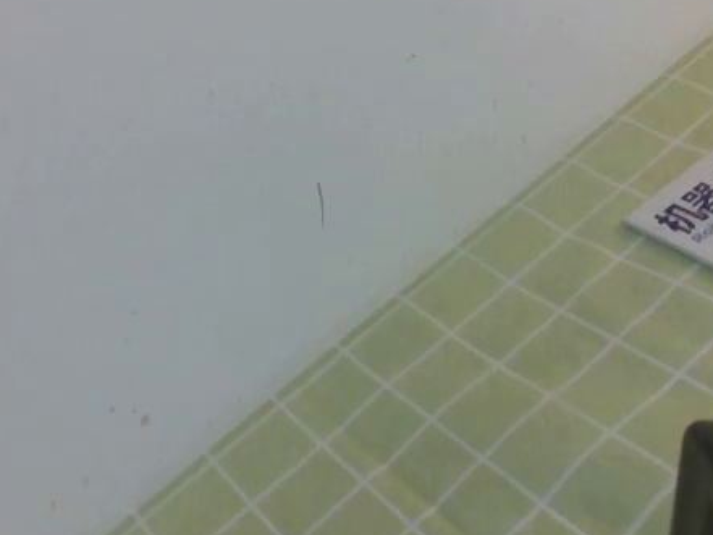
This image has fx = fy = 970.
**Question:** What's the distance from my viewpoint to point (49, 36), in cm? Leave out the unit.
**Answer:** 42.6

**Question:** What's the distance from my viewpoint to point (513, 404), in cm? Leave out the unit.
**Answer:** 53.8

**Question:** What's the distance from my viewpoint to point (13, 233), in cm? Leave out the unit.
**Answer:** 45.4

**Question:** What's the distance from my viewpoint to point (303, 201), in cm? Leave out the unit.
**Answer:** 54.6

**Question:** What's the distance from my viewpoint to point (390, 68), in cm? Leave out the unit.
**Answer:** 54.4

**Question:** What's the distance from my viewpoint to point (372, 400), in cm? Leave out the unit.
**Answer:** 58.3

